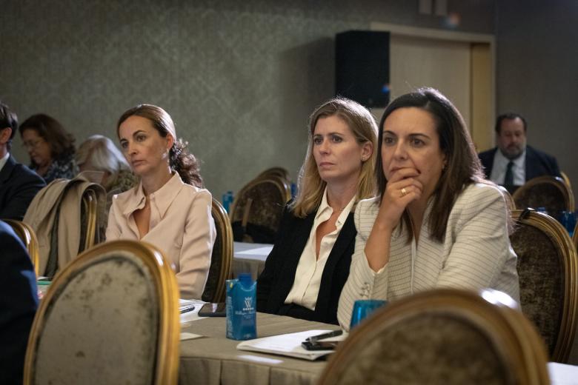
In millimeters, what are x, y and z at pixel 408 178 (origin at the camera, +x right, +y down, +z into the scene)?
(322, -39, 4391)

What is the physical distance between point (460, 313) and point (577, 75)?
16.4 metres

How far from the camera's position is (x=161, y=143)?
664cm

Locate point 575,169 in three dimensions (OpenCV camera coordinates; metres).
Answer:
(3.16, -0.26, 18.03)

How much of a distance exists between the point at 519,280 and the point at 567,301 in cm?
28

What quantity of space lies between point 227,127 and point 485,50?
182 inches

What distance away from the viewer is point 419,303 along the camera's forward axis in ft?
6.92

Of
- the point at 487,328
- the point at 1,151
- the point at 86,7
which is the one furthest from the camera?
the point at 86,7

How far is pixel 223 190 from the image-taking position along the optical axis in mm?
16703

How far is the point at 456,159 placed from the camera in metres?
4.35

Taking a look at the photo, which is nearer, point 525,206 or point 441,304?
point 441,304

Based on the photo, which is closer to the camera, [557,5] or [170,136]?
[170,136]

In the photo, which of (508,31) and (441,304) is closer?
(441,304)

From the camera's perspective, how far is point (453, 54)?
1964 cm

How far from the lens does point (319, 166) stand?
574cm

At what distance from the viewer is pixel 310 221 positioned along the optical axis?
5691 millimetres

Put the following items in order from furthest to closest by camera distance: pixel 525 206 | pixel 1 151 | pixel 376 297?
pixel 525 206, pixel 1 151, pixel 376 297

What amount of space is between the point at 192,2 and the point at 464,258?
12257 millimetres

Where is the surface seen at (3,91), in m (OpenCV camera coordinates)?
(-2.49, -0.88, 14.23)

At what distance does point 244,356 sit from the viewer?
3.58 metres

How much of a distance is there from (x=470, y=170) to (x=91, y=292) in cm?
156

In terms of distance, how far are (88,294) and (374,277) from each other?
1.40 metres

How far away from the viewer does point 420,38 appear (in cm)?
1911
